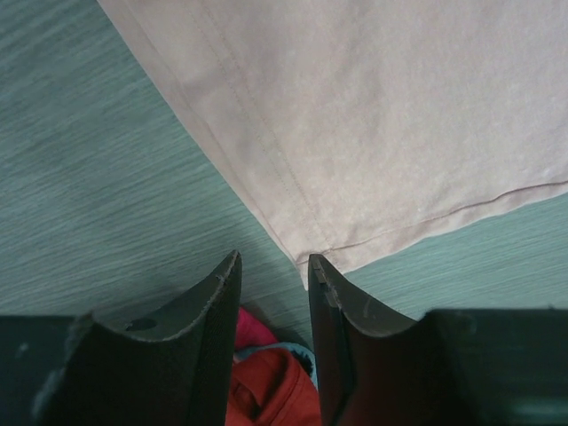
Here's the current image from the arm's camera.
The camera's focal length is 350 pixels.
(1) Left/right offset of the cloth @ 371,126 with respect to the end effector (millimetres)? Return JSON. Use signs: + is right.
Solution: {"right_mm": 46}
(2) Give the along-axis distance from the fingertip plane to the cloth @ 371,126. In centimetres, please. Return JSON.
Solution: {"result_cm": 5.9}
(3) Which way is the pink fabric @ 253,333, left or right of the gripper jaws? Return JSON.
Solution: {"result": "left"}
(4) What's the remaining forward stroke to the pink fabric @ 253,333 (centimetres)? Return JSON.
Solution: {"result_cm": 1.3}
